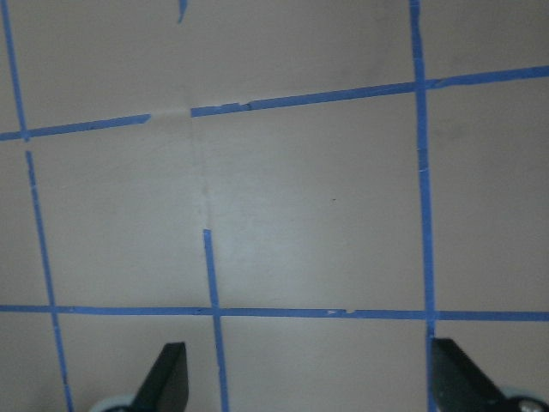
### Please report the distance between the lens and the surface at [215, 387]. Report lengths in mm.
503 mm.

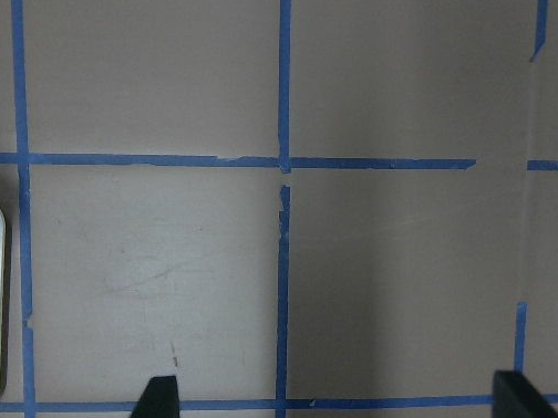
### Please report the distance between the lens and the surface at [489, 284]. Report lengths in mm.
507 mm.

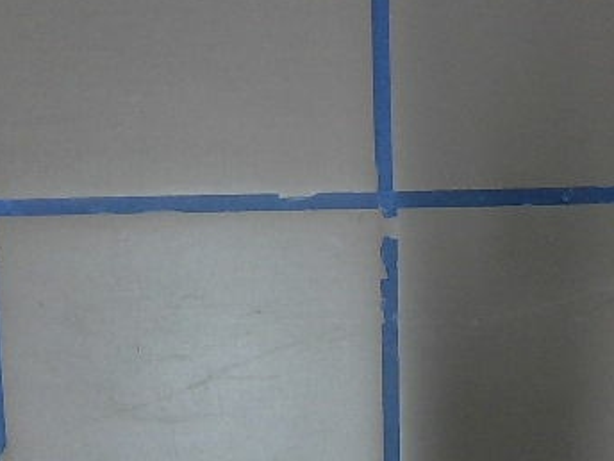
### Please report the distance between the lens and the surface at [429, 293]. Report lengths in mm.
486 mm.

